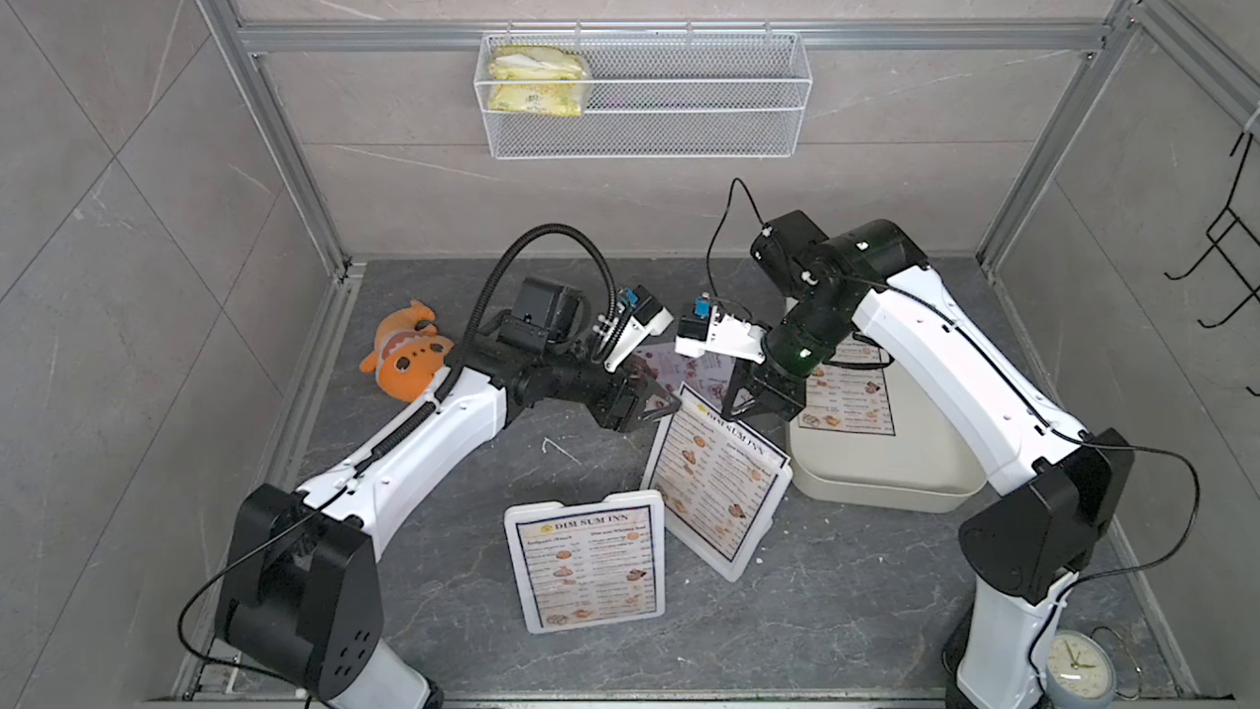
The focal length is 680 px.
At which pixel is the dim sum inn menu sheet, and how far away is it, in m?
(598, 565), 0.769 m
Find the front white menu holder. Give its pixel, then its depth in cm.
(587, 564), 76.8 cm
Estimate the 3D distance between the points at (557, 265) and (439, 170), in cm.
25.5
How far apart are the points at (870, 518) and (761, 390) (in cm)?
38.5
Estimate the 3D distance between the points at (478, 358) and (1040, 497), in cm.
44.7
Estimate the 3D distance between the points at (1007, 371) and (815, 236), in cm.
21.2
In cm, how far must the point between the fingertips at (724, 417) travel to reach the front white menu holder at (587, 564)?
22.6
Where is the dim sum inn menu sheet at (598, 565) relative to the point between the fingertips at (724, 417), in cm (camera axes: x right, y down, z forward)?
-14.0, 16.8, 0.8
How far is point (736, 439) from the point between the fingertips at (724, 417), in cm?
3.0
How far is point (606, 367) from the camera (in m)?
0.733
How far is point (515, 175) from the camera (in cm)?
113.9
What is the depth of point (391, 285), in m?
1.200
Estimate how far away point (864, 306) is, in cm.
56.6
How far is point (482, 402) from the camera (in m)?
0.569
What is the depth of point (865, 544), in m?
0.905
